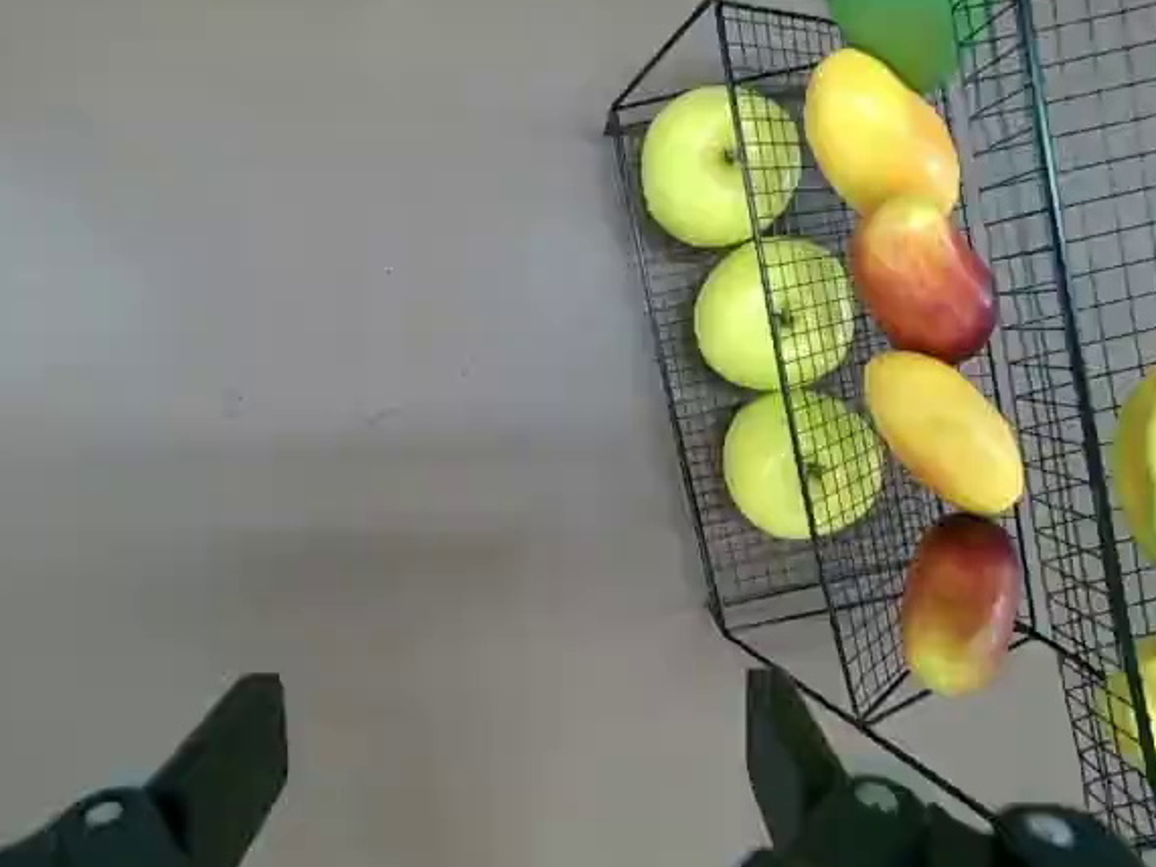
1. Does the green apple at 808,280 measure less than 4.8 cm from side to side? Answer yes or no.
No
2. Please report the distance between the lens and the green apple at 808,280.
About 53.5 cm
